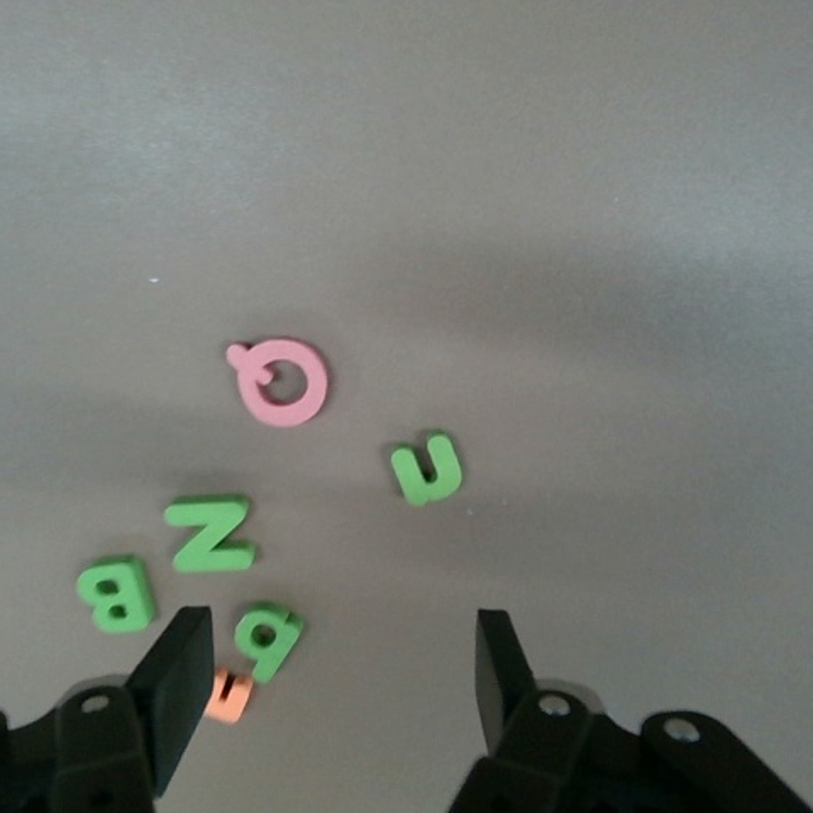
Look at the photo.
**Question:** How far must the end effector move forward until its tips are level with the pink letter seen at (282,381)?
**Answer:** 89 mm

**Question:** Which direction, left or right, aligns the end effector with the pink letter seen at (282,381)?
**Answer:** left

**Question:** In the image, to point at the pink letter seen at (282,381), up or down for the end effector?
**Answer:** up

